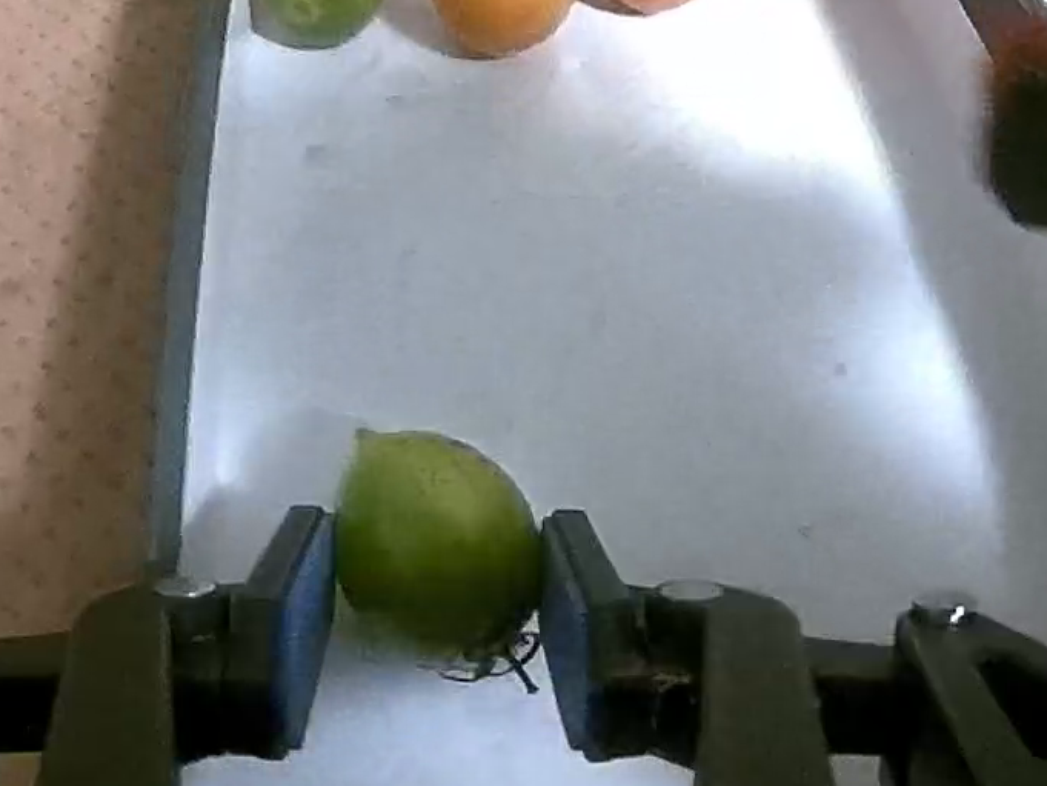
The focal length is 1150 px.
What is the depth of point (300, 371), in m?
0.206
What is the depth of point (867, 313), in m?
0.224
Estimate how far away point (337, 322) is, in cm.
21.3
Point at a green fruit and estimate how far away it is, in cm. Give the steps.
Position in the image: (437, 529)
Endpoints: (435, 654), (441, 437)
Size in the image = sqrt((441 - 435)**2 + (654 - 437)**2) = 217 px
Physical size ~ 2.9 cm
Depth = focal length * physical size / size in the image = 1150 * 2.9 / 217 = 15.4 cm
